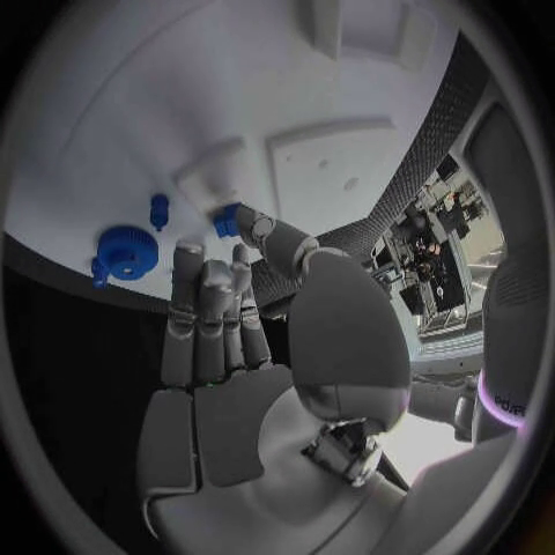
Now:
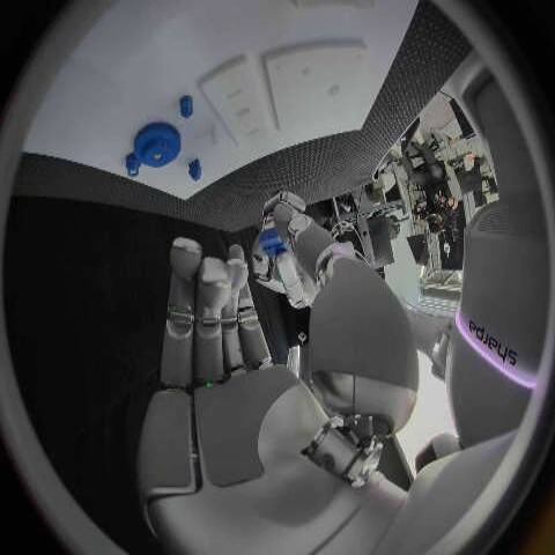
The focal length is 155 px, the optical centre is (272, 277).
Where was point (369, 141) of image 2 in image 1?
[372, 225]
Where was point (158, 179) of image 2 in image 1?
[137, 284]
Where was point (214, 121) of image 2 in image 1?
[200, 228]
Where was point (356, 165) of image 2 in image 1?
[356, 249]
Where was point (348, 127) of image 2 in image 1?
[355, 218]
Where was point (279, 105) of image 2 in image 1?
[283, 206]
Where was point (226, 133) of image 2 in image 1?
[216, 240]
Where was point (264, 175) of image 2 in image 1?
[260, 275]
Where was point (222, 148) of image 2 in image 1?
[212, 255]
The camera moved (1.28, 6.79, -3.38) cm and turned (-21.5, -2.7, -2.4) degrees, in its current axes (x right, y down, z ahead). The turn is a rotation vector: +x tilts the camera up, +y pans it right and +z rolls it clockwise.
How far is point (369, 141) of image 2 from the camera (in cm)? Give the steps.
Same point in image 1: (372, 225)
Lens distortion: too large to triangulate
Estimated depth: about 25.6 cm
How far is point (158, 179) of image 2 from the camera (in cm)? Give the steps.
Same point in image 1: (137, 284)
Lens distortion: too large to triangulate
Estimated depth: about 19.8 cm
